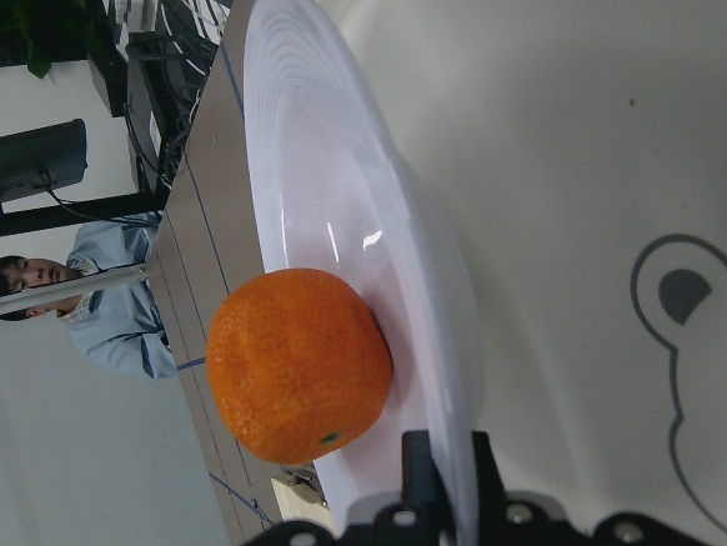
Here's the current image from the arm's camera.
The side offset from the fingertips to the orange at x=297, y=357 works out to 4.2 centimetres to the left.
The distance from the camera to the orange at x=297, y=357 comes out to 16.8 centimetres.
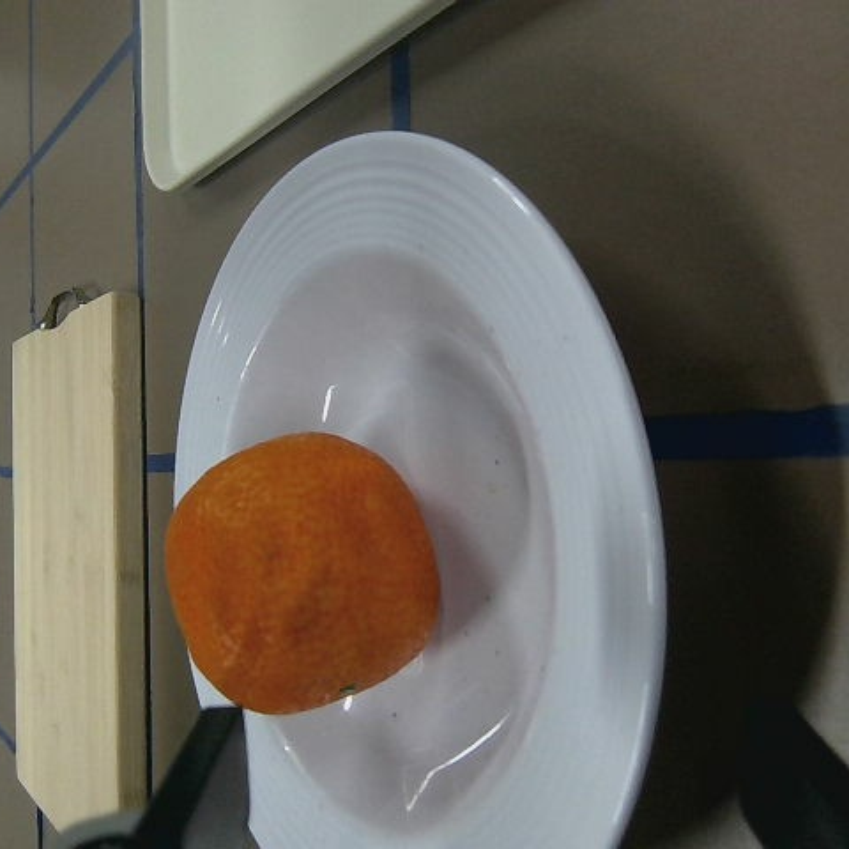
The side offset from the fingertips to the white round plate at x=398, y=308 works out to 2.1 centimetres to the left.
The distance from the camera to the orange at x=301, y=565 comes out to 19.8 centimetres.
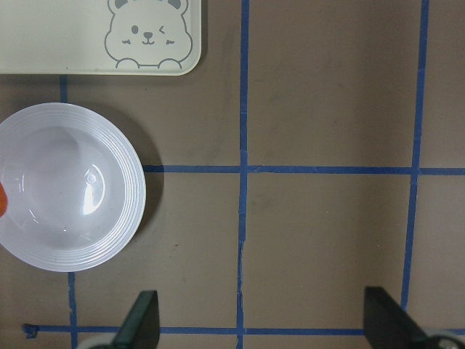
The side offset from the fingertips to the white round plate at x=73, y=182 works out to 23.4 centimetres to the left.
The distance from the camera to the white round plate at x=73, y=182 comes out to 46.1 centimetres.
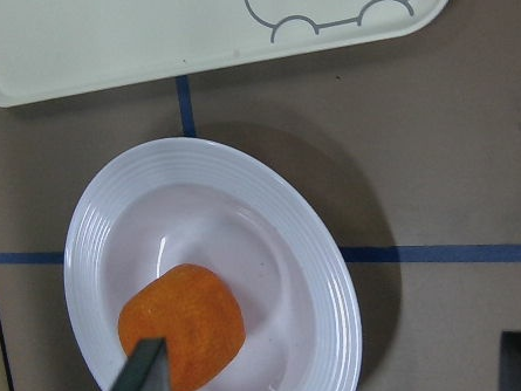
The side offset from the fingertips to the white round plate at x=175, y=201 works out to 8.8 centimetres to the left.
The distance from the camera to the white round plate at x=175, y=201 comes out to 35.2 centimetres.
